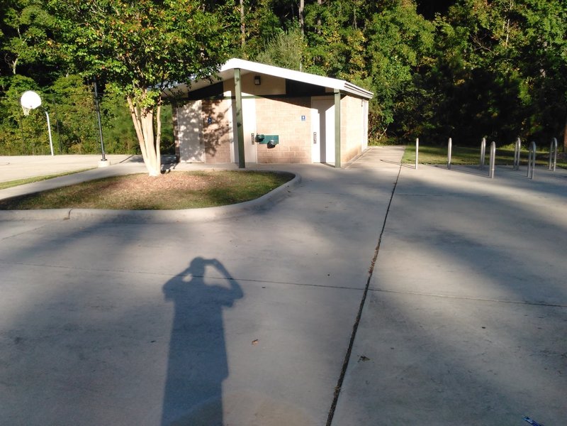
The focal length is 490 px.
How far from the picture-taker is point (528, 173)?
504 inches

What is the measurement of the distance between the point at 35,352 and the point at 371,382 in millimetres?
2561

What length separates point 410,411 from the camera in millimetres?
3002

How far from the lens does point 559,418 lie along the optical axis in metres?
2.90

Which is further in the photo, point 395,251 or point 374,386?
point 395,251

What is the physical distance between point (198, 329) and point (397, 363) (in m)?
1.69

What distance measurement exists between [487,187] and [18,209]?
387 inches

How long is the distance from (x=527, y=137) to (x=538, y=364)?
76.8 ft

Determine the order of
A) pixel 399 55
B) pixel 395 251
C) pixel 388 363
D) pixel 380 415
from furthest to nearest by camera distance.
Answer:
pixel 399 55 > pixel 395 251 > pixel 388 363 > pixel 380 415

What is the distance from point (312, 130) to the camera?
17.1 metres

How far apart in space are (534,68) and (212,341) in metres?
25.2

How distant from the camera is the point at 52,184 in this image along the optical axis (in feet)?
41.8

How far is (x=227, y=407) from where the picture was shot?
310cm

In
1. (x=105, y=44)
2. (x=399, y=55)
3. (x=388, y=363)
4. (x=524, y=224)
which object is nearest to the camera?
(x=388, y=363)

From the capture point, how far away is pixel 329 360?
3.63m

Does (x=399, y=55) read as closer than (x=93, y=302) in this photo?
No

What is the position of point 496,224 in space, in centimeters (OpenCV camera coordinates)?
(336, 18, 781)

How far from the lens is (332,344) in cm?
388

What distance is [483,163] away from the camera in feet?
48.3

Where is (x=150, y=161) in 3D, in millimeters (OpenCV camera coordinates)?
(-3247, -1255, 12086)

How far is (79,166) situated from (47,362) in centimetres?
1573

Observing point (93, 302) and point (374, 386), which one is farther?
point (93, 302)

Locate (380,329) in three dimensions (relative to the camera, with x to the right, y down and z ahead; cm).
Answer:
(80, 96, 411)
